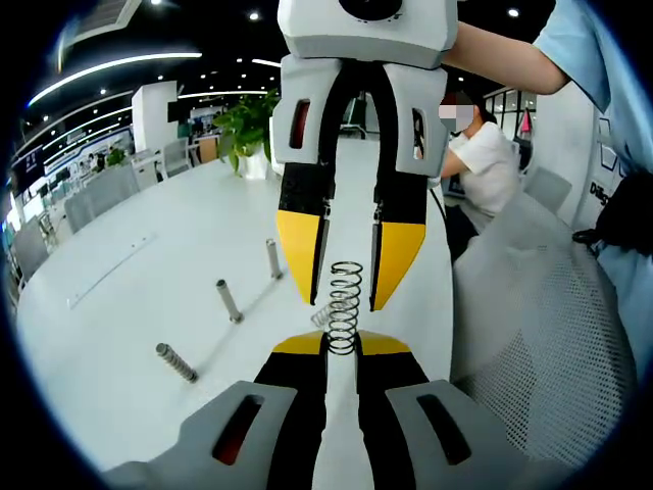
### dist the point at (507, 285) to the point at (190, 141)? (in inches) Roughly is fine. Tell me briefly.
156 inches or so.

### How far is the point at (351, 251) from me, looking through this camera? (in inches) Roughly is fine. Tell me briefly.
13 inches or so.

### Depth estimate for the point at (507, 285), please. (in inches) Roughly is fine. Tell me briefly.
I'd say 7 inches.

